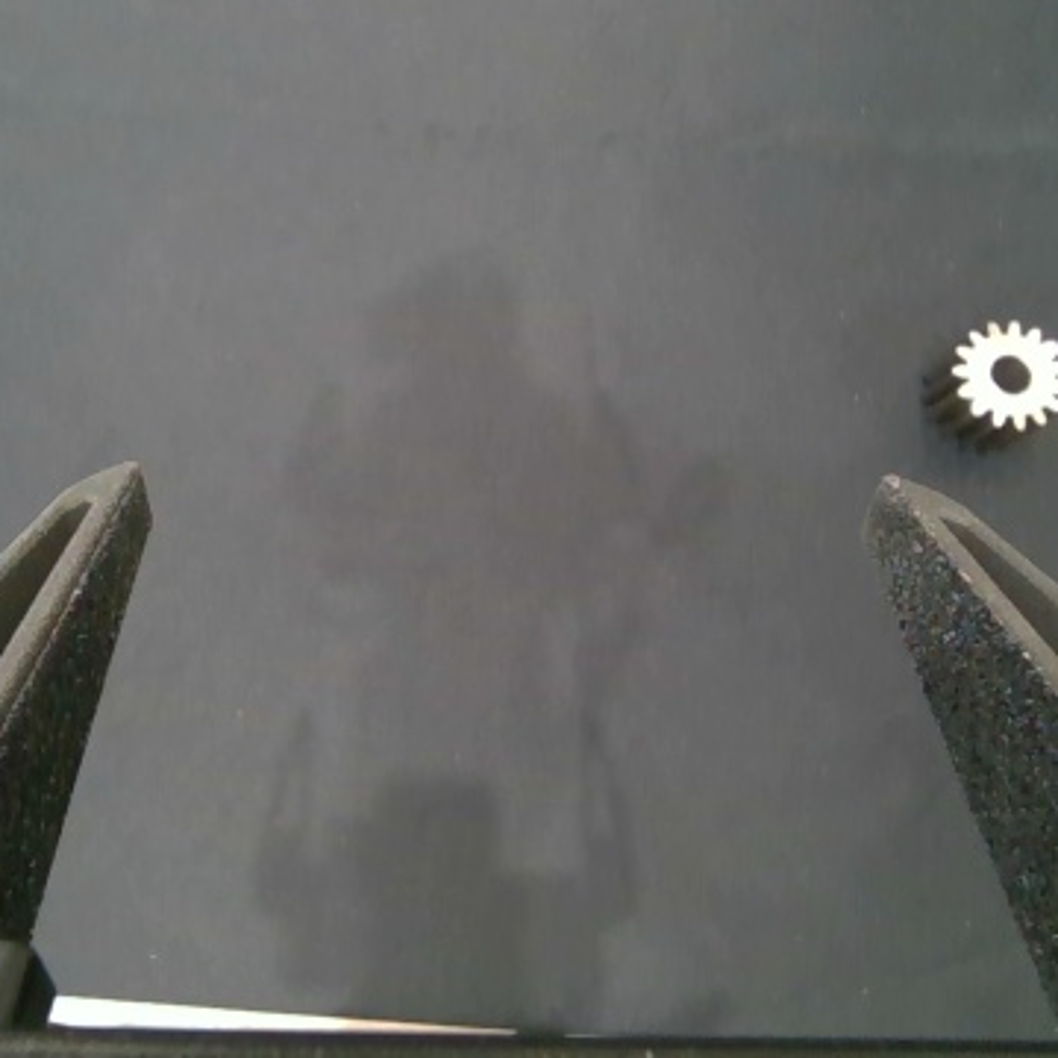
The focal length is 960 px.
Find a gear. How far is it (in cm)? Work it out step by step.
Location: (994, 395)
Opposite edges: (956, 434), (1045, 339)
Size in the image = sqrt((1045 - 956)^2 + (434 - 339)^2) = 130 px
Real size ≈ 4.5 cm
Distance = focal length * real size / size in the image = 960 * 4.5 / 130 = 33.2 cm
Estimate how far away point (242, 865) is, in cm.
34.1
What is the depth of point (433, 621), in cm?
35.9
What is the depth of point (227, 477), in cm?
37.1
